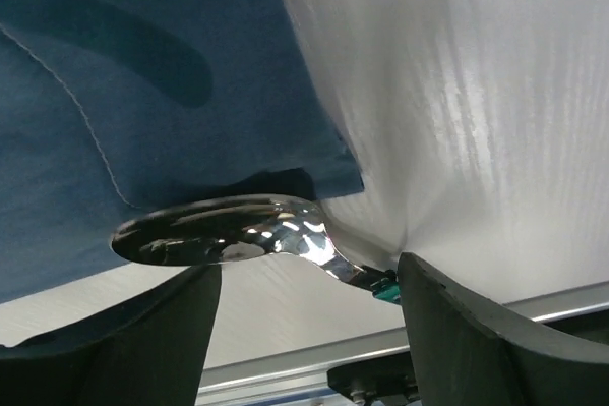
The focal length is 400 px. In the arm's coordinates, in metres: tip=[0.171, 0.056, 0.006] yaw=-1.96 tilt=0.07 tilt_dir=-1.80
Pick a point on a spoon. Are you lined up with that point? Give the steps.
Spoon: at (227, 230)
Where the gripper would land: (306, 257)
Gap right in the picture ≈ -0.021 m
Gap up in the picture ≈ 0.041 m
Picture right, in the arm's axes = (cos(yaw), sin(yaw)) = (cos(-1.96), sin(-1.96)) = (-0.379, -0.925)
Picture up, in the arm's axes = (-sin(yaw), cos(yaw)) = (0.925, -0.379)
Move = gap right × picture right + gap up × picture up = -0.021 × (-0.379, -0.925) + 0.041 × (0.925, -0.379) = (0.046, 0.004) m
Target = tip + move = (0.171, 0.056) + (0.046, 0.004) = (0.217, 0.060) m
Distance to move = √(0.046² + 0.004²) = 0.046 m
Lined up (within 0.02 m)? 0.046 ≥ 0.02, so no
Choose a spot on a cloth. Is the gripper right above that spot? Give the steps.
Cloth: at (151, 89)
Where the gripper would land: (306, 257)
Gap right in the picture ≈ -0.031 m
Gap up in the picture ≈ 0.080 m
Picture right, in the arm's axes = (cos(yaw), sin(yaw)) = (cos(-1.96), sin(-1.96)) = (-0.379, -0.925)
Picture up, in the arm's axes = (-sin(yaw), cos(yaw)) = (0.925, -0.379)
Move = gap right × picture right + gap up × picture up = -0.031 × (-0.379, -0.925) + 0.080 × (0.925, -0.379) = (0.086, -0.002) m
Target = tip + move = (0.171, 0.056) + (0.086, -0.002) = (0.257, 0.054) m
Distance to move = √(0.086² + (-0.002)²) = 0.086 m
Lined up (within 0.02 m)? 0.086 ≥ 0.02, so no
